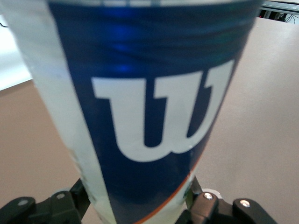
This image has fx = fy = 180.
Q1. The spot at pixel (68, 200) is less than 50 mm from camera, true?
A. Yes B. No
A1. B.

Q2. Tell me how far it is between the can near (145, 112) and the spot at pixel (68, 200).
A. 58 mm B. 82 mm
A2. B.

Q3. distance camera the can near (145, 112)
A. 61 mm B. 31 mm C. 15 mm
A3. A.

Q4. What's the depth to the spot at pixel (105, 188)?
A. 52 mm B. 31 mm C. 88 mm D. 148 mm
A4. C.

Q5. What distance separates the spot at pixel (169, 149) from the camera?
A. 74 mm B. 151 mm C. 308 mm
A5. A.

